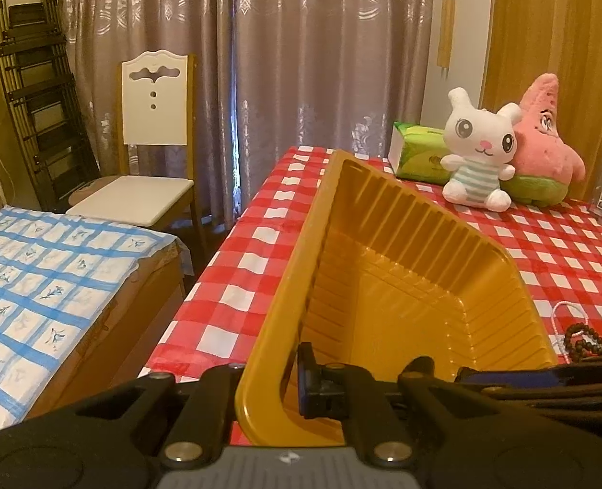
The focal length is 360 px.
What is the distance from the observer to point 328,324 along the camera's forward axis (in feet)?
0.760

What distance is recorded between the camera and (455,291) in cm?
33.8

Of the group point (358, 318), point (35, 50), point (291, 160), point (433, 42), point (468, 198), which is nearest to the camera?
point (358, 318)

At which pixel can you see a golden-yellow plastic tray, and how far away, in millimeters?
[398, 265], 335 millimeters

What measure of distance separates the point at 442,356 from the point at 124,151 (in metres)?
1.560

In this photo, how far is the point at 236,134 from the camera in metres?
1.596

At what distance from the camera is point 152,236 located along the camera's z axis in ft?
2.963

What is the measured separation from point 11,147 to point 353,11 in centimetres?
167.8

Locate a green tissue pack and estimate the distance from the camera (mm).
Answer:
(415,157), 564 mm

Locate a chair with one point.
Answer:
(149, 150)

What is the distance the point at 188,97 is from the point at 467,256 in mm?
1238

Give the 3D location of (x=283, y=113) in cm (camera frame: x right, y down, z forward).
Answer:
(-7.7, -58.0, 151.2)

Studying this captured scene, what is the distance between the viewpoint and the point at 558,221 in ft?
1.721

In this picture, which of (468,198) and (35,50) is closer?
(468,198)

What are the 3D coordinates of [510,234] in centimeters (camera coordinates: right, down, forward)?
(31.2, -1.9, 46.7)

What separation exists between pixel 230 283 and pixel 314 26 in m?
1.342

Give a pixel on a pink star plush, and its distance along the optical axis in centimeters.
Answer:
(542, 145), 49.1 centimeters

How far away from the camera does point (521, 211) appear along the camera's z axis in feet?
1.763

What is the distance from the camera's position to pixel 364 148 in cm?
149.7

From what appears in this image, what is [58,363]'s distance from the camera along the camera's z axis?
1.735ft

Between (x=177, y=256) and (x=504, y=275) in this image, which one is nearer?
(x=504, y=275)

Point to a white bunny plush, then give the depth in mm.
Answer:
(482, 155), 482 mm
